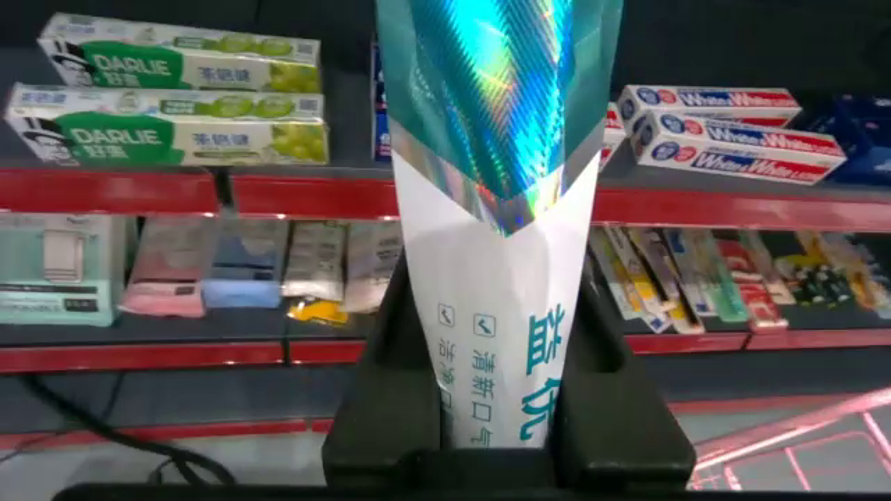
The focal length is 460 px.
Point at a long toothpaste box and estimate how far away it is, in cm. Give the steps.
Position in the image: (81, 125)
Edge pixels: (166, 164), (168, 90)
Size in the image = √((168 − 166)² + (164 − 90)²) = 74 px
Actual size ≈ 5.9 cm
Depth = focal length × actual size ÷ size in the image = 460 × 5.9 ÷ 74 = 36.7 cm
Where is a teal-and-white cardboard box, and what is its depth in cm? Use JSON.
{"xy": [63, 249], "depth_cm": 67.7}
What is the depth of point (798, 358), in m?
1.235
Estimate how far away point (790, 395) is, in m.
1.171
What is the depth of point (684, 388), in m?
1.164
